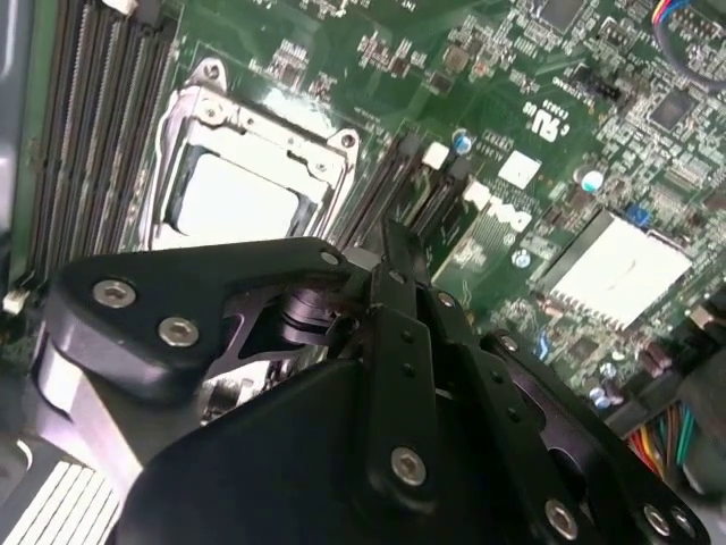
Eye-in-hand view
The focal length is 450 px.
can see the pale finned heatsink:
yep
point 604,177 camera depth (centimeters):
18.0
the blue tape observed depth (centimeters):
not in frame
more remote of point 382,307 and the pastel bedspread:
not in view
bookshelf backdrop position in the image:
not in frame
